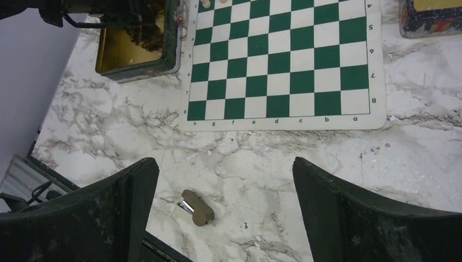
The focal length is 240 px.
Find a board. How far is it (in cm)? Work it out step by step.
Location: (281, 70)
Opposite edges: (181, 65), (383, 65)
Size in pixels = 383 - 181 = 202 px
Physical size ≈ 34.1 cm
Distance = focal length * physical size / size in pixels = 240 * 34.1 / 202 = 40.5 cm
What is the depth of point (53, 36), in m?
0.612
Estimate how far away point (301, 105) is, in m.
0.365
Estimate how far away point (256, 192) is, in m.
0.368
